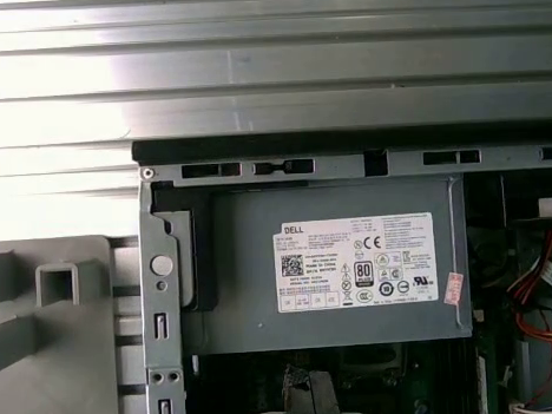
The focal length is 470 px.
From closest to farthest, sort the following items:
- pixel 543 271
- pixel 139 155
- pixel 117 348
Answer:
1. pixel 139 155
2. pixel 543 271
3. pixel 117 348

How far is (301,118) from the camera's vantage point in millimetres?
384

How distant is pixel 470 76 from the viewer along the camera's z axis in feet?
1.27

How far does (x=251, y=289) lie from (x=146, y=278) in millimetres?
49

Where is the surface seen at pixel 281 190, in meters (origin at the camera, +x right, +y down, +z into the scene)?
(0.003, -0.008, 0.224)

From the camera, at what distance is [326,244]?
0.22 metres

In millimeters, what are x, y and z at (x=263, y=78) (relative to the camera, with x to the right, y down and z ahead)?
(-10, -106, 386)

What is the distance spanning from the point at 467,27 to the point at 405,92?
0.257ft

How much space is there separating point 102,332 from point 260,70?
0.25m

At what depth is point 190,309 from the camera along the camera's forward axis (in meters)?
0.21

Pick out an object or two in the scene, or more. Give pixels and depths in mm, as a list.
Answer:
- grey power supply (335, 267): 224 mm

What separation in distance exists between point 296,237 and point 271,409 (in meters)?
0.20

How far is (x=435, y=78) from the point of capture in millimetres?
387

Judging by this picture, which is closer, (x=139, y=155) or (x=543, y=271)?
(x=139, y=155)

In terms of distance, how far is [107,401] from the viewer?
37.1cm

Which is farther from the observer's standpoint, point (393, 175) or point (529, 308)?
point (529, 308)

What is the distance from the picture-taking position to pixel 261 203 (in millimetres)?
224

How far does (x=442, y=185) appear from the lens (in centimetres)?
22.5
